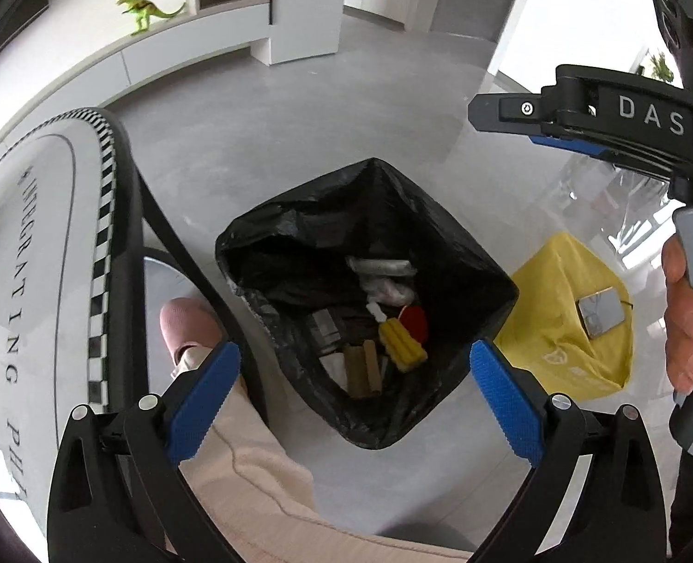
[request] The surface at <129, 294> — depth?
[reply] 11.9 centimetres.
[request] Is the surface at <334, 366> nearer to the point the photo was taken from than the surface at <393, 404>?
[reply] No.
[request] Give the depth of the surface at <556, 355> relative to the camera.
[reply] 31.4 centimetres.
[request] Is the separation between the surface at <207, 336> and the camera under 64 centimetres?
[reply] Yes.
[request] Check which of the surface at <285, 271> and the surface at <277, 87> is farther from the camera.
[reply] The surface at <277, 87>.
[request] Can you measure the surface at <129, 294> to the surface at <277, 87>?
[reply] 113.4 centimetres.
